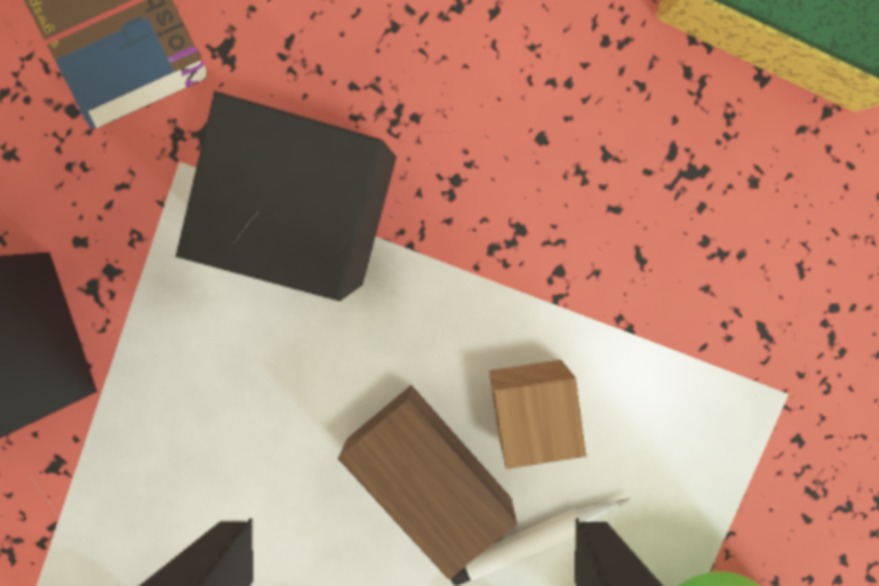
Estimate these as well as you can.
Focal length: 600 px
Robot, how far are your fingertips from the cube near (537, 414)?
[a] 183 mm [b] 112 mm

[b]

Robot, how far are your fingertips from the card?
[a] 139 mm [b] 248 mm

[b]

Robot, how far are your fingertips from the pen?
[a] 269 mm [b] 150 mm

[b]

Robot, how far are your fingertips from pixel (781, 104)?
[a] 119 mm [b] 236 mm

[b]

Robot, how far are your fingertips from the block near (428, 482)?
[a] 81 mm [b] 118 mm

[b]

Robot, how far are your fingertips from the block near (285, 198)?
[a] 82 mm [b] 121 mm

[b]

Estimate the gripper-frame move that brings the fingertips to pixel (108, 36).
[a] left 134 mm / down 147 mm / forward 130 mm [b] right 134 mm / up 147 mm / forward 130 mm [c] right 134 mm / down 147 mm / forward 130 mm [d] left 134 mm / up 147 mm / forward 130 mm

[d]

